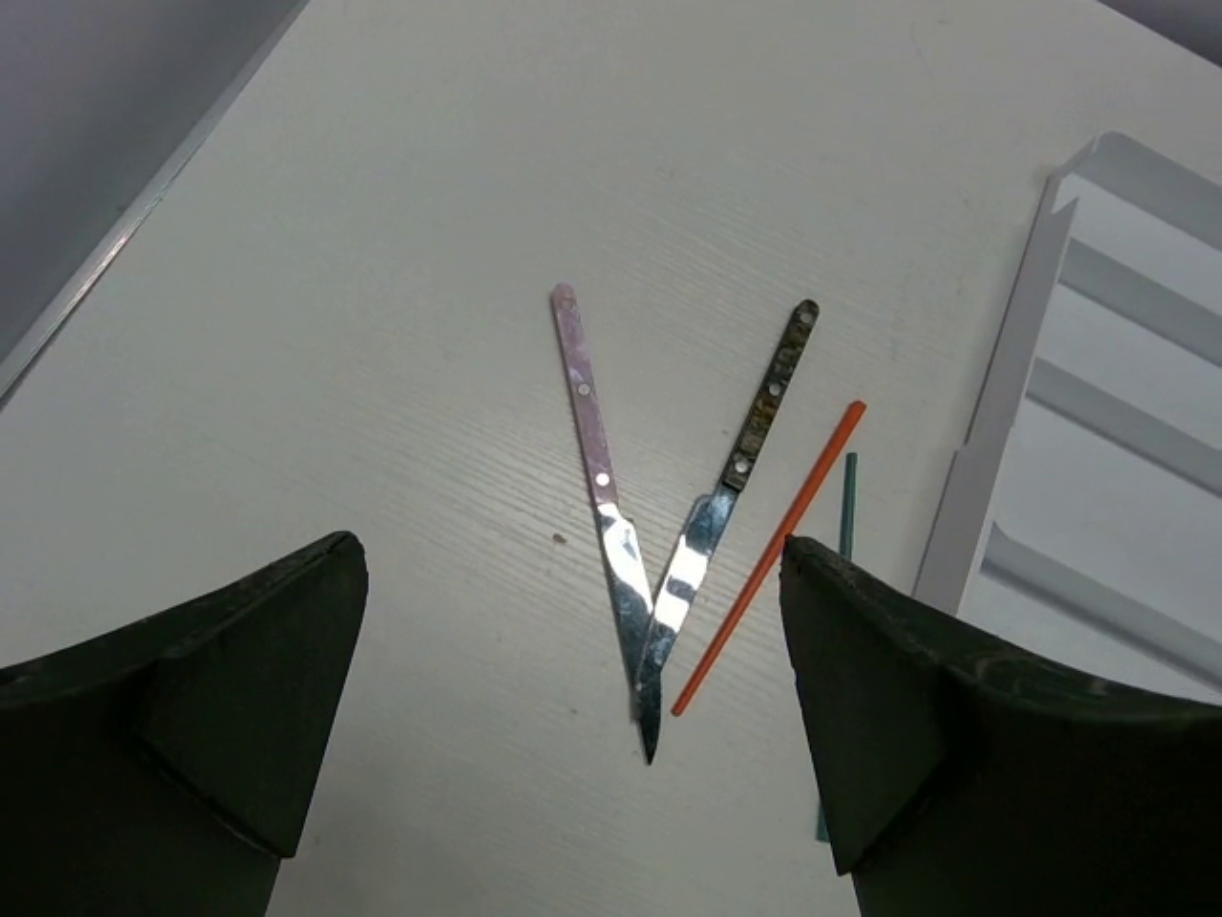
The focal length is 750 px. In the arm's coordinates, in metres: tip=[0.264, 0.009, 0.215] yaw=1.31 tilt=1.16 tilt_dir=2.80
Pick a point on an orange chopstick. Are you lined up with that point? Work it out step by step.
Orange chopstick: at (854, 411)
Where the gripper would land, going straight down: (499, 620)
Error right in the picture ≈ 0.183 m
Error up in the picture ≈ 0.111 m
Picture right, in the arm's axes = (cos(yaw), sin(yaw)) = (cos(1.31), sin(1.31)) = (0.258, 0.966)
Picture up, in the arm's axes = (-sin(yaw), cos(yaw)) = (-0.966, 0.258)
Move = error right · picture right + error up · picture up = 0.183 · (0.258, 0.966) + 0.111 · (-0.966, 0.258) = (-0.060, 0.205) m
Goal = tip + move = (0.264, 0.009) + (-0.060, 0.205) = (0.204, 0.214) m
Length of the move = √((-0.060)² + 0.205²) = 0.214 m
Lined up (within 0.02 m)? 0.214 ≥ 0.02, so no
